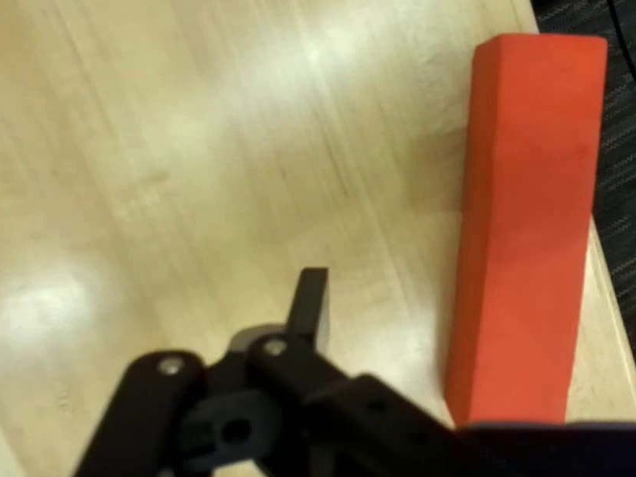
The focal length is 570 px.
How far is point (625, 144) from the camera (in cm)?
124.2
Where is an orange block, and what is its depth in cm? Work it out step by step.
Location: (537, 84)
Endpoints: (463, 225), (587, 236)
Size in pixels = sqrt((587 - 463)^2 + (236 - 225)^2) = 124 px
Real size ≈ 4.7 cm
Depth = focal length * real size / size in pixels = 570 * 4.7 / 124 = 21.6 cm
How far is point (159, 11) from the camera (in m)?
0.211
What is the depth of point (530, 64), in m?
0.197
